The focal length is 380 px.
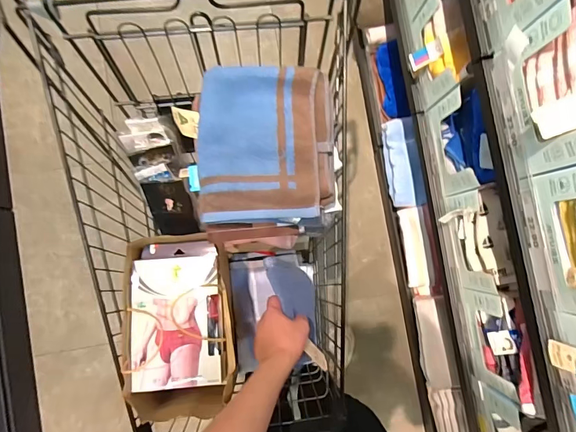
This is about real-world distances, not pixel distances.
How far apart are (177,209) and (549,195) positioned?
0.63 m

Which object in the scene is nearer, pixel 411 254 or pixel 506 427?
pixel 506 427

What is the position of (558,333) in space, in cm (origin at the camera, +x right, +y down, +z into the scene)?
(39.9, 17.2, 55.8)

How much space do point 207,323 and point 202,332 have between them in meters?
0.01

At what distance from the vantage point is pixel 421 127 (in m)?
0.88

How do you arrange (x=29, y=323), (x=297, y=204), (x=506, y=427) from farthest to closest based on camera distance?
(x=29, y=323) → (x=506, y=427) → (x=297, y=204)

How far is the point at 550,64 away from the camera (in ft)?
1.65

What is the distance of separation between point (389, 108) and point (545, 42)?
2.098ft

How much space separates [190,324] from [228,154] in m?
0.27

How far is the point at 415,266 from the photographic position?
3.506ft

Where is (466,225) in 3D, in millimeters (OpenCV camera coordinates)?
(361, 19, 767)

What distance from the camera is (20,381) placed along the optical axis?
115.2cm

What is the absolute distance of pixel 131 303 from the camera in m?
0.58

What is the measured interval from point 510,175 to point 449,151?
215 millimetres

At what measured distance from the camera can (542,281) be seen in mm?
570

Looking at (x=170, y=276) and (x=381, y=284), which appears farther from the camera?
(x=381, y=284)

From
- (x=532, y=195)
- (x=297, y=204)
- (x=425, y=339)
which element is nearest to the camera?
(x=297, y=204)

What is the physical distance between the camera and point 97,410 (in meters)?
1.27

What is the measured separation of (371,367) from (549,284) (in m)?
0.82

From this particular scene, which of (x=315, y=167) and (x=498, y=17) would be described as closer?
(x=315, y=167)

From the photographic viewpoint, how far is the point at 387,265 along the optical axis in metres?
1.30

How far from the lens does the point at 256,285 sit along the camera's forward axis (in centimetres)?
80.8

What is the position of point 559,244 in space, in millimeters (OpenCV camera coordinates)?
(378, 39, 527)
